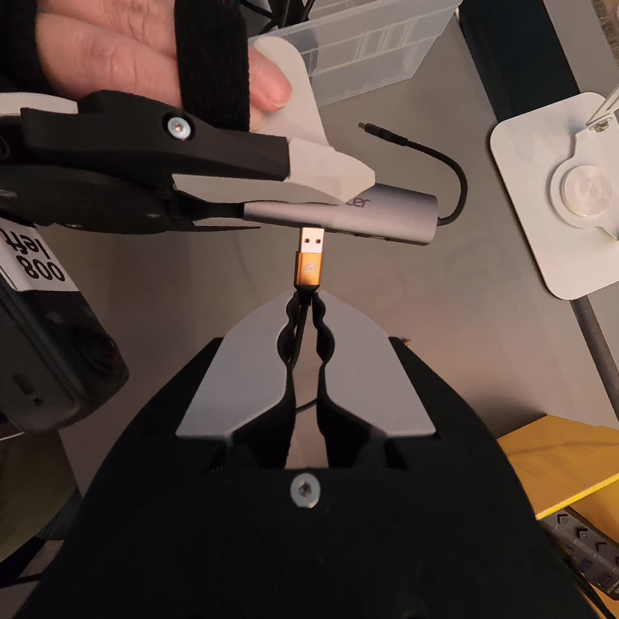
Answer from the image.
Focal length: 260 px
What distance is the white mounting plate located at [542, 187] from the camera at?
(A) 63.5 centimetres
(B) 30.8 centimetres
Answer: B
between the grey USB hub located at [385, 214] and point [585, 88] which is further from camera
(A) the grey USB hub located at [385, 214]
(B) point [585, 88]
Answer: B
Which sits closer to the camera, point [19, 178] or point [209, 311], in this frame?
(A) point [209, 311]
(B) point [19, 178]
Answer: B
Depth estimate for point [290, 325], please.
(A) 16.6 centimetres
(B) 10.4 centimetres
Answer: B
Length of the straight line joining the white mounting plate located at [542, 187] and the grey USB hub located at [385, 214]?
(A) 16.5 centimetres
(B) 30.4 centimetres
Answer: B
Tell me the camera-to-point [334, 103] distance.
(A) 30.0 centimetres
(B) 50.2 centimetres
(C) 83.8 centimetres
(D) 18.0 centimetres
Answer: A
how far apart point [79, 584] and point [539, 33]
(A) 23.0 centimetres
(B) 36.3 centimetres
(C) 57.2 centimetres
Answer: C
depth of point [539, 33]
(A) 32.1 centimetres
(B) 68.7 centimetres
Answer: A
